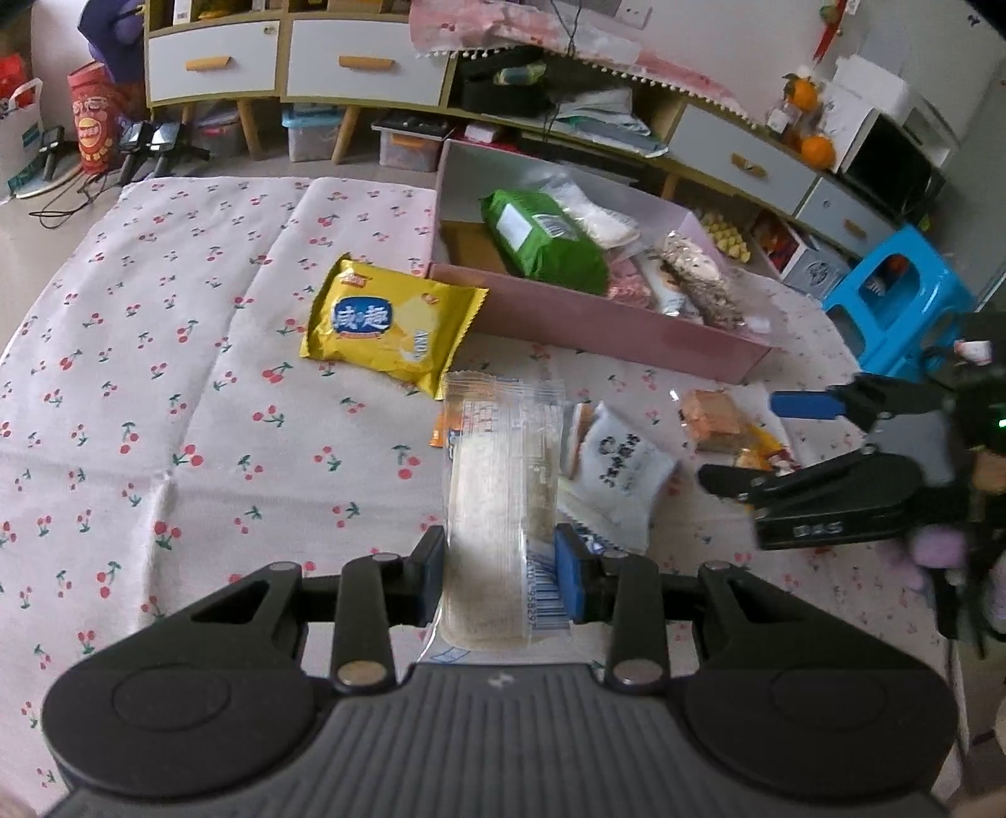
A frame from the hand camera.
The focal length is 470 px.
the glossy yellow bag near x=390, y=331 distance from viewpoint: 237 mm
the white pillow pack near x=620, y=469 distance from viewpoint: 233 mm
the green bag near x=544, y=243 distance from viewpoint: 285 mm
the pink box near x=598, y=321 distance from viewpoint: 280 mm
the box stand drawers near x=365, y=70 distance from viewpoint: 770 mm
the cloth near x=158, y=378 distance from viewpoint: 211 mm
